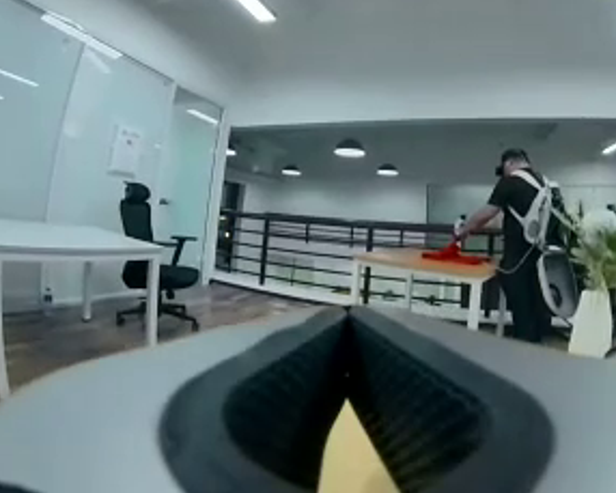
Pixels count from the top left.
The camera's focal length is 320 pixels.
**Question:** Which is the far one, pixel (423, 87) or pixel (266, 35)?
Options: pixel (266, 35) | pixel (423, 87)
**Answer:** pixel (266, 35)

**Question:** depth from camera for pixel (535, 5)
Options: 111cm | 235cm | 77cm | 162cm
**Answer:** 235cm

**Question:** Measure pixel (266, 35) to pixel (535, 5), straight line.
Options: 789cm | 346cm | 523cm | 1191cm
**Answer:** 346cm

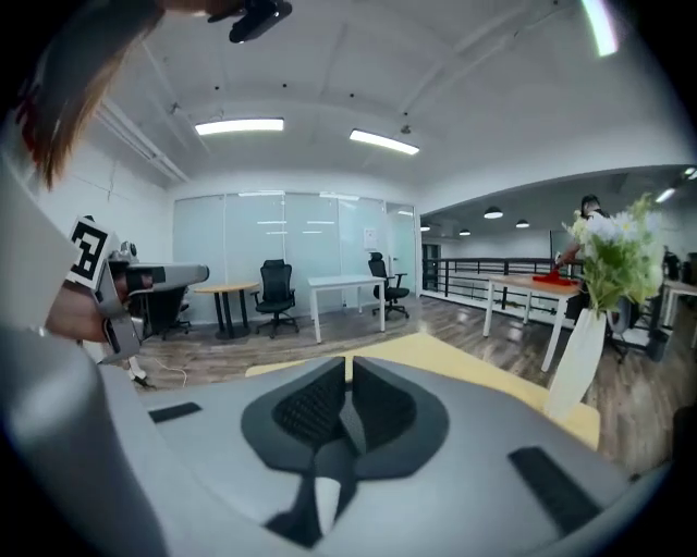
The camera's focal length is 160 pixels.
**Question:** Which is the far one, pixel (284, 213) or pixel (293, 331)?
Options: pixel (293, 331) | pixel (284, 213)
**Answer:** pixel (284, 213)

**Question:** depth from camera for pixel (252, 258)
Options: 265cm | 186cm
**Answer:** 265cm

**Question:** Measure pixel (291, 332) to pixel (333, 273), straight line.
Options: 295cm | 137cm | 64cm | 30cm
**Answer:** 137cm

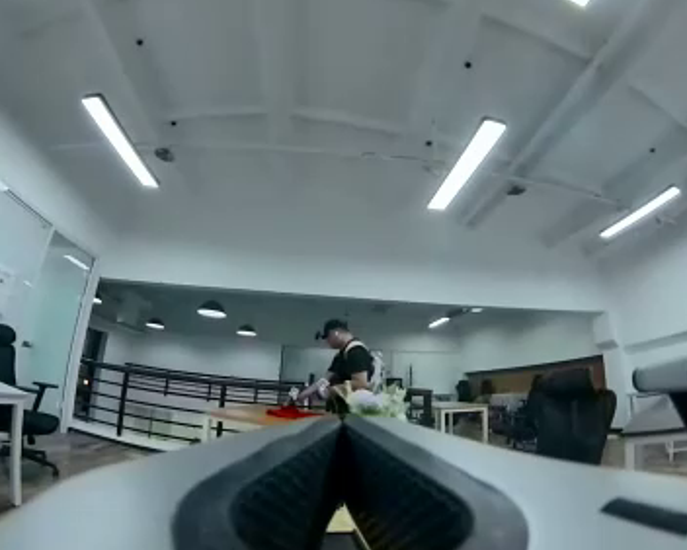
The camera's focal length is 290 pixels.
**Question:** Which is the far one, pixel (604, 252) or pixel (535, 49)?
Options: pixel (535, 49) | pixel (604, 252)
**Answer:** pixel (604, 252)

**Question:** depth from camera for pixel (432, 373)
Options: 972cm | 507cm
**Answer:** 507cm

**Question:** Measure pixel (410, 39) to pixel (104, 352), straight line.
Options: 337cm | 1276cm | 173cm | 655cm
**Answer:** 655cm

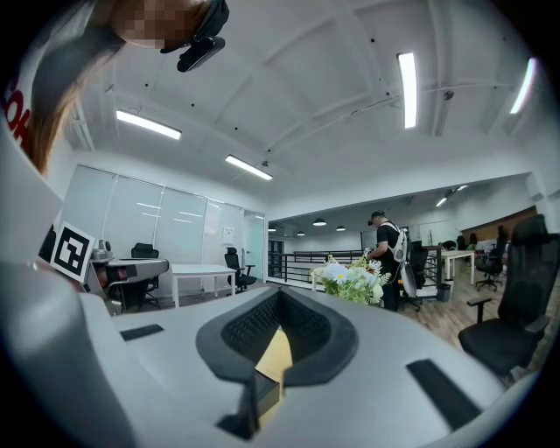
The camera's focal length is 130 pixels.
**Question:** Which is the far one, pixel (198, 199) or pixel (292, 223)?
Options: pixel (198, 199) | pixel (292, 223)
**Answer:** pixel (292, 223)

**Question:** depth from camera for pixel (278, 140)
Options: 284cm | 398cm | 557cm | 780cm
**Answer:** 284cm

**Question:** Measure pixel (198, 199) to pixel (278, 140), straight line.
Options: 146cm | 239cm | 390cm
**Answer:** 239cm

